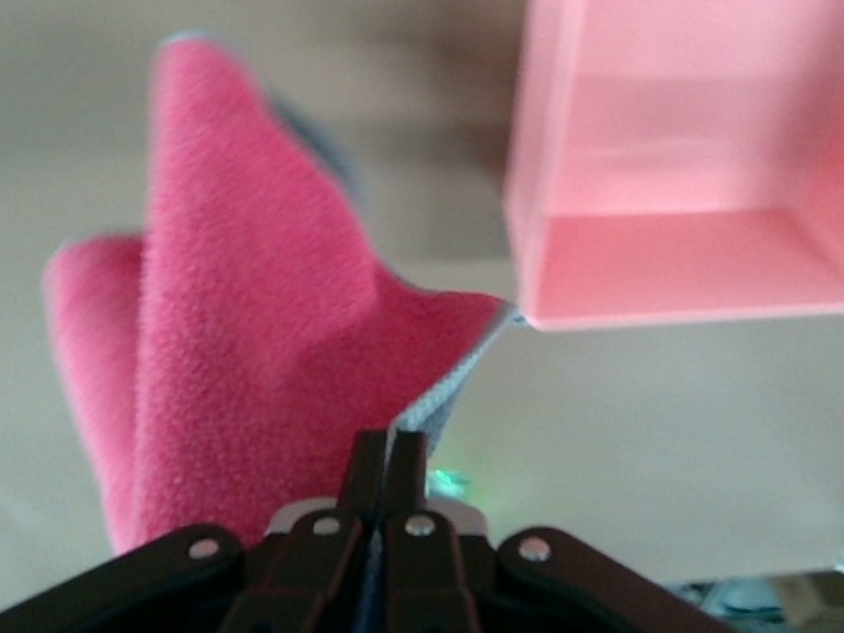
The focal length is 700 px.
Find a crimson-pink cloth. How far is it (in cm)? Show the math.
Pixel: (229, 341)
Edge pixels: (91, 458), (336, 188)
Apparent size = √((336 - 91)² + (458 - 188)²) = 365 px
Actual size ≈ 9.9 cm
Distance from the camera = focal length × actual size / apparent size = 700 × 9.9 / 365 = 19.0 cm
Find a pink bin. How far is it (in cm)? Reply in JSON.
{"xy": [763, 98], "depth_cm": 45.8}
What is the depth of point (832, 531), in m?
0.843
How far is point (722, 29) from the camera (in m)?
0.425
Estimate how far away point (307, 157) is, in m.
0.222
